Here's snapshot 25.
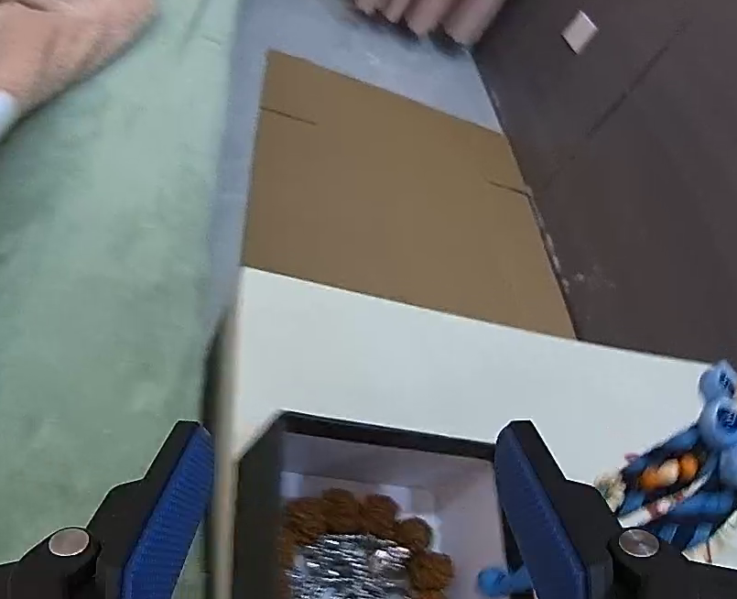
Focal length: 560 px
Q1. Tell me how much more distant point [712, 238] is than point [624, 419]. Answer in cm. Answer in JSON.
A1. {"value_cm": 46.8}

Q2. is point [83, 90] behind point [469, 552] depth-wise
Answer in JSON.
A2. {"value": true}

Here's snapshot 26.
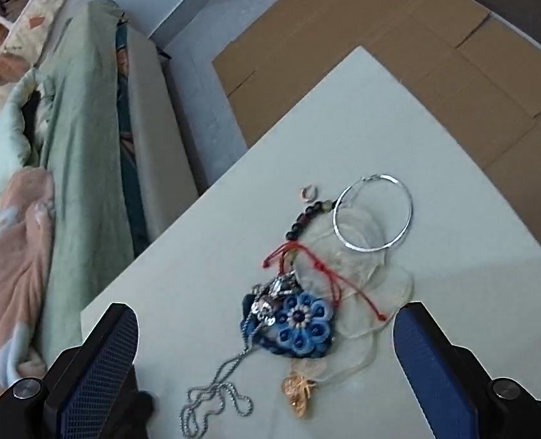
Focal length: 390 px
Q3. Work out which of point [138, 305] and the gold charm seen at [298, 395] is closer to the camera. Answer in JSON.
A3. {"value": "gold charm seen at [298, 395]"}

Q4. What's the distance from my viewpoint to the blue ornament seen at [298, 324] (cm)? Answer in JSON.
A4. {"value_cm": 22.9}

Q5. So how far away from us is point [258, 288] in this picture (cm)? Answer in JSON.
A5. {"value_cm": 27.1}

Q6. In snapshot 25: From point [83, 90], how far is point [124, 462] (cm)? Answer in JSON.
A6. {"value_cm": 23.6}

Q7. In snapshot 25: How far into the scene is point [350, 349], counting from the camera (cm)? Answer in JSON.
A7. {"value_cm": 28.6}

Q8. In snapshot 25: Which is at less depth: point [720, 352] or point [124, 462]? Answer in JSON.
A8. {"value": "point [124, 462]"}

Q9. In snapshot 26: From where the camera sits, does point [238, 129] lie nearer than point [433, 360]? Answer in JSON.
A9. {"value": false}

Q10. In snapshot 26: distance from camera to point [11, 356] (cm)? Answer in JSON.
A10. {"value_cm": 45.5}

